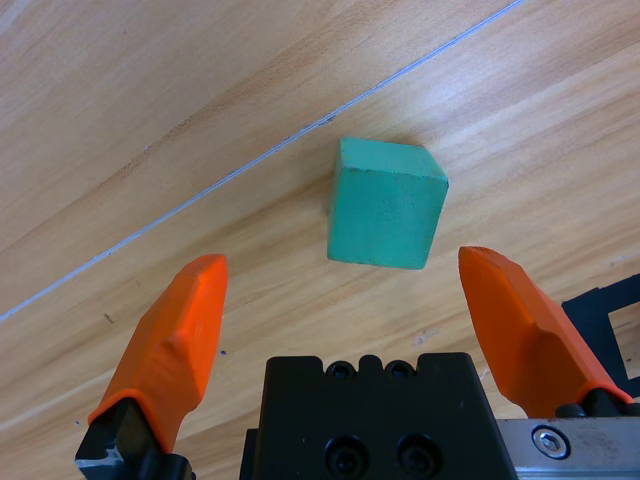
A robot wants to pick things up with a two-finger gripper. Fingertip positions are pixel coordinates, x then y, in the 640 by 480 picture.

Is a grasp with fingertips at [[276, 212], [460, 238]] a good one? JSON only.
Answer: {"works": true}

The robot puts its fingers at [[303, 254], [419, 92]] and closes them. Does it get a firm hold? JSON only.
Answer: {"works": true}

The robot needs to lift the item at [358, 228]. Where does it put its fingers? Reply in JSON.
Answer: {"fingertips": [[299, 225], [466, 168]]}

